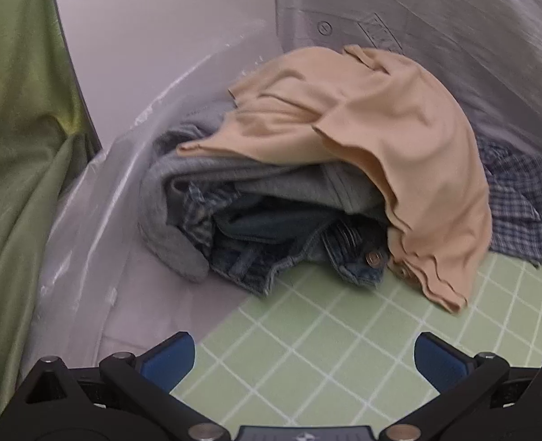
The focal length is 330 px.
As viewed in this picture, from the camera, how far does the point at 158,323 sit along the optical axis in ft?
0.932

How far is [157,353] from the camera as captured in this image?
105 mm

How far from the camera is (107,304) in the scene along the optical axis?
0.286m

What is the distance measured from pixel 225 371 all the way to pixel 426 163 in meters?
0.233

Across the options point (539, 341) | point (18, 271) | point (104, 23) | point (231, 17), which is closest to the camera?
point (539, 341)

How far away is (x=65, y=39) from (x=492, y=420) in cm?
46.0

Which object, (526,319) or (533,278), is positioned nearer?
(526,319)

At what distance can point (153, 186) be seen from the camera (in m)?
0.229

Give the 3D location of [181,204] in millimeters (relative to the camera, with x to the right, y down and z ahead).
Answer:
(-69, -13, 249)

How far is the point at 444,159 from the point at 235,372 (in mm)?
252

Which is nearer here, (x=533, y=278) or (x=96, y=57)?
(x=533, y=278)

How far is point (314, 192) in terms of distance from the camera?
0.806 feet

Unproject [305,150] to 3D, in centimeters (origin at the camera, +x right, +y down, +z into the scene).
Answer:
(2.3, -4.9, 22.9)

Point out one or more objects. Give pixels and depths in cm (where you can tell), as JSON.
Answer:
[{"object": "grey garment", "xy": [167, 216], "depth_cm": 24.1}, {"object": "green checked mat", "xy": [341, 334], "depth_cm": 27.1}, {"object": "grey printed sheet", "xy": [506, 42], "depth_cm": 32.1}, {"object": "blue plaid shirt", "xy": [529, 204], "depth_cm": 32.6}, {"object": "green curtain", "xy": [1, 132]}, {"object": "peach shirt", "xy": [386, 145], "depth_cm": 21.7}]

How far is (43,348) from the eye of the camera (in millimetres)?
231

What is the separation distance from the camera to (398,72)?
0.237m

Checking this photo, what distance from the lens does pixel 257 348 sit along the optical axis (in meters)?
0.266

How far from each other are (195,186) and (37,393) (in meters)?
0.186
